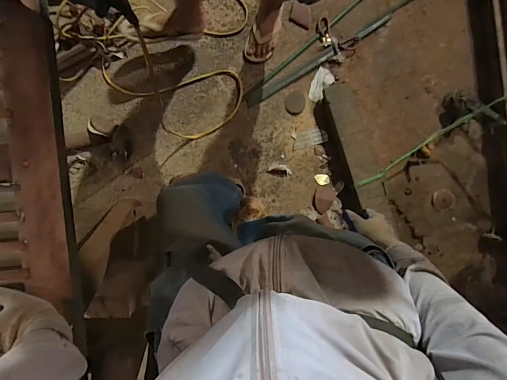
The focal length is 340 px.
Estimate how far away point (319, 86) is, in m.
1.271
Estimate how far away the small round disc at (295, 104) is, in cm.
128.2
